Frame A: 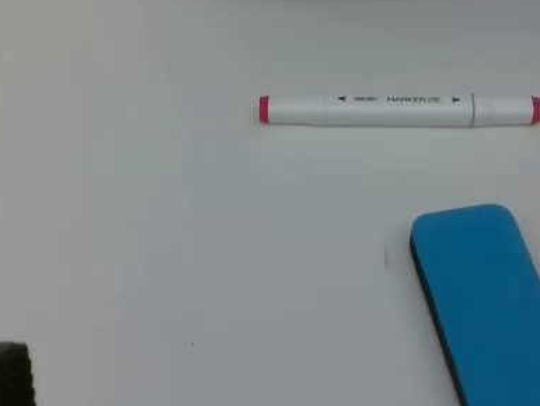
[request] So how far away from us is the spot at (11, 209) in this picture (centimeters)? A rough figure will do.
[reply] 43cm.
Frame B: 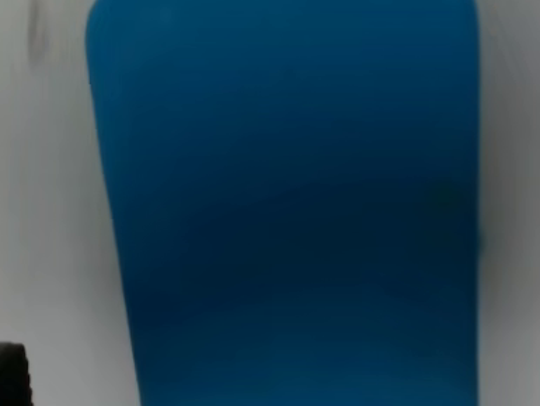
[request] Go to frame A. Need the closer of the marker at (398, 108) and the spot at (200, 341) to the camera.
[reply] The spot at (200, 341).
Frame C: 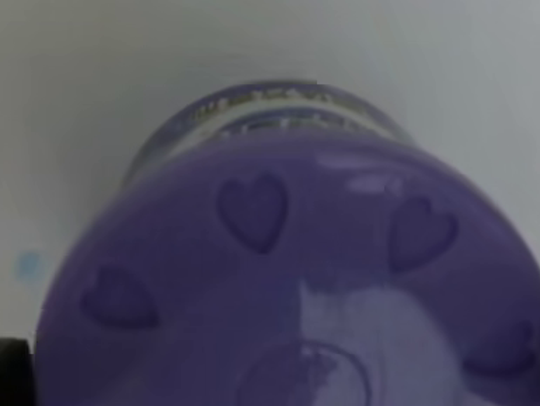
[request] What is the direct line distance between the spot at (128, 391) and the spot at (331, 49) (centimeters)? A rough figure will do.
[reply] 7cm.
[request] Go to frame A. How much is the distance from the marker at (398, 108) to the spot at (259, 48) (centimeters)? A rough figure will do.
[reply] 10cm.
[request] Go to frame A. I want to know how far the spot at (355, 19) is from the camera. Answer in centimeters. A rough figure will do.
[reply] 51cm.
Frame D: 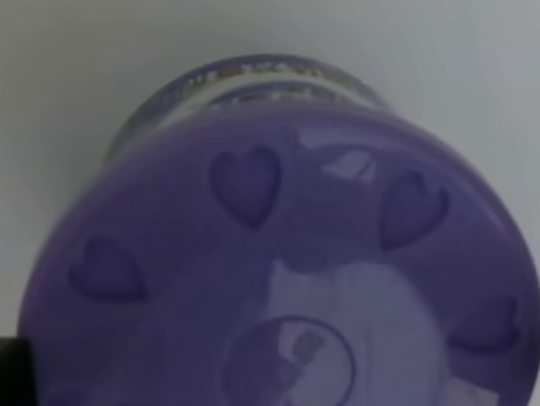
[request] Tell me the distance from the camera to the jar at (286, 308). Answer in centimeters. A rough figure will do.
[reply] 11cm.
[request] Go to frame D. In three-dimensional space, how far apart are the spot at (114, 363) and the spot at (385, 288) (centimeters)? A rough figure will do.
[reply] 4cm.
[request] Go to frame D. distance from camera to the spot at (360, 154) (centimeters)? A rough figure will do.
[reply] 10cm.
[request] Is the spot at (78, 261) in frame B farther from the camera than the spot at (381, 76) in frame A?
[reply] No.
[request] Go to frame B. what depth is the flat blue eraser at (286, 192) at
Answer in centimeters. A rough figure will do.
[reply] 12cm.
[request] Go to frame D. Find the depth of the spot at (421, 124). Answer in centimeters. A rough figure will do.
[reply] 16cm.
